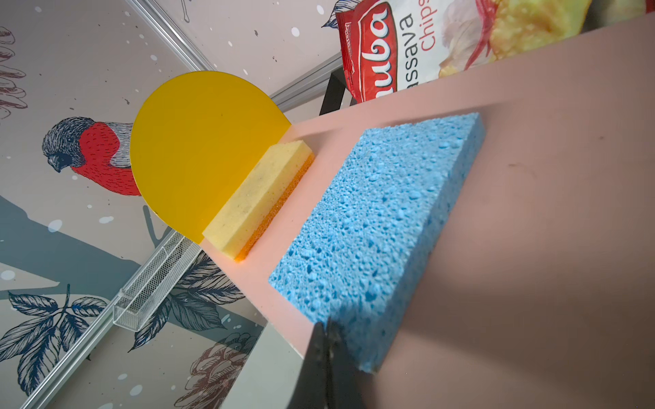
Query: Say which is nearer to the lens: the spot at (66, 337) or the spot at (363, 188).
Result: It's the spot at (363, 188).
Query: What's the distance to the spot at (456, 316) from the camera position?
Result: I'd say 8.2 cm.
Query: Camera-to-spot at (206, 13) range?
Result: Depth: 48.8 cm.
Query: Please tell me the depth of the spot at (82, 176) as seen from the camera.
Result: The spot at (82, 176) sits about 49.3 cm away.
